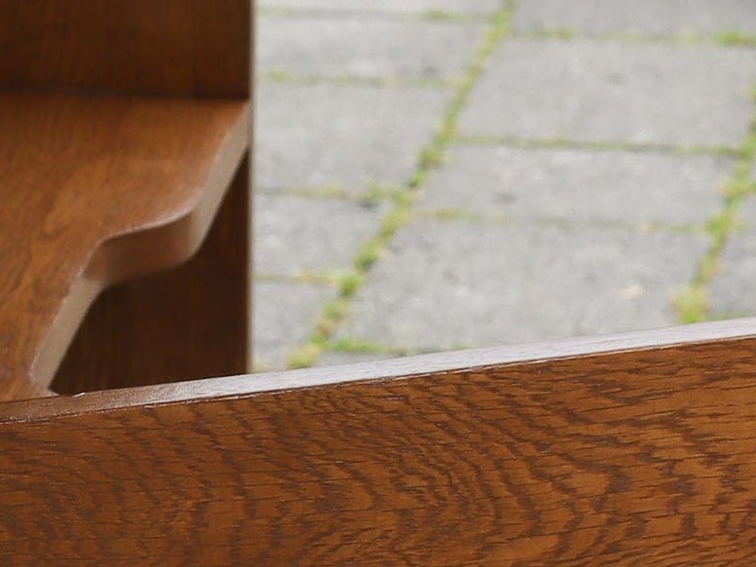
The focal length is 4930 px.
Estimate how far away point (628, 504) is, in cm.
168.3
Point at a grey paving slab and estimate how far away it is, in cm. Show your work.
Position in the image: (519, 282)
Endpoints: (357, 297), (694, 267)
Span in pixels = sqrt((694 - 357)^2 + (297 - 267)^2) = 338 px
Real span: about 18.7 cm
Distance from the camera = focal length * real span / span in pixels = 4930 * 18.7 / 338 = 272.8 cm
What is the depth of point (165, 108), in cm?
209.3
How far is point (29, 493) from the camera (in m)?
1.63
